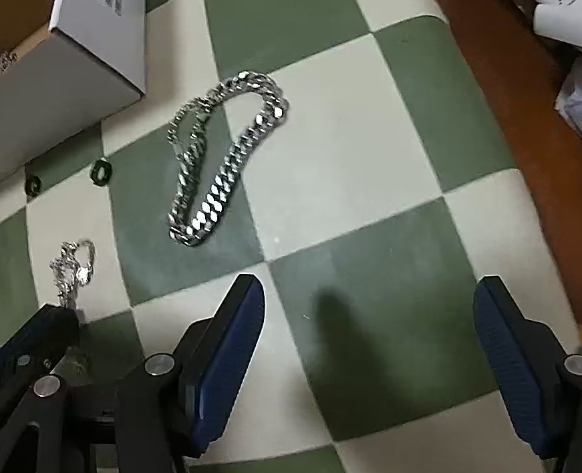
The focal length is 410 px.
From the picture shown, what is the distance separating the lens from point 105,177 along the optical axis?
20.4 centimetres

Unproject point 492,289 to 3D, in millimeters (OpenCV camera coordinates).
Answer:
(50, 15, 96)

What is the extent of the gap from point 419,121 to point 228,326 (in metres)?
0.11

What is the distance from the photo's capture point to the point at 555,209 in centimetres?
52.0

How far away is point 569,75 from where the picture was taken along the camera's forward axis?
0.49 meters

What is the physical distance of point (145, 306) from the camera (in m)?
0.19

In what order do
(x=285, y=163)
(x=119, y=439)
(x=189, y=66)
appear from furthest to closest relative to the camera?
(x=189, y=66) > (x=285, y=163) > (x=119, y=439)

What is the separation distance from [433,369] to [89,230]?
18.1 centimetres

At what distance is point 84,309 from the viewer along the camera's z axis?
0.20m

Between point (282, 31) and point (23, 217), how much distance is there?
199 millimetres

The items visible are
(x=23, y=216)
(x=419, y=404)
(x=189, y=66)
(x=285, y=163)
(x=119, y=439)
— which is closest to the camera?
(x=119, y=439)

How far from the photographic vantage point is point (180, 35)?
20.2 centimetres

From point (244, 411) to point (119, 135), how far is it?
15.1 cm

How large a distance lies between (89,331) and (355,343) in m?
0.14

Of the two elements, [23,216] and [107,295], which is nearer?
[107,295]

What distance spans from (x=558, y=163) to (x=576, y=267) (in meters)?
0.16

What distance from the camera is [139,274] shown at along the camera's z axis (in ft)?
0.63

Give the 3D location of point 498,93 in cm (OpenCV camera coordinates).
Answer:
(32.4, -22.3, 56.2)

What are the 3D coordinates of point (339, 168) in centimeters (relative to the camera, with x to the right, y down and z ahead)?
(2.0, -2.8, 16.6)

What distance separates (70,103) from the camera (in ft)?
0.61

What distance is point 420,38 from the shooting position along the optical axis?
0.528 feet

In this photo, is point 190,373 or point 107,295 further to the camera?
point 107,295

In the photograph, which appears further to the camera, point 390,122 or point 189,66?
point 189,66
